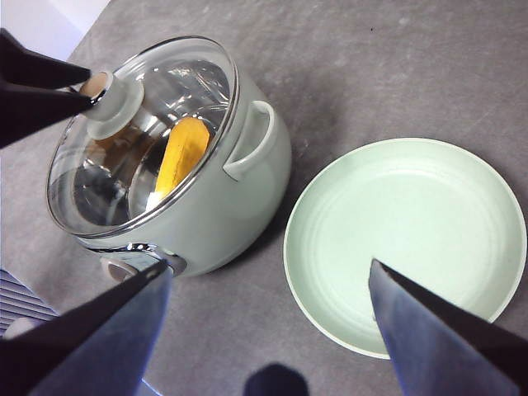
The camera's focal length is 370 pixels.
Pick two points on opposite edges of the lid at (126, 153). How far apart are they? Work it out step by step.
Real size ≈ 24.1 cm
Endpoints: (77, 234), (197, 37)
Size in the image = √((197 - 77)² + (234 - 37)²) = 231 px
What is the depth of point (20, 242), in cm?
64.0
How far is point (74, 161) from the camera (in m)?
0.421
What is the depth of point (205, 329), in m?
0.396
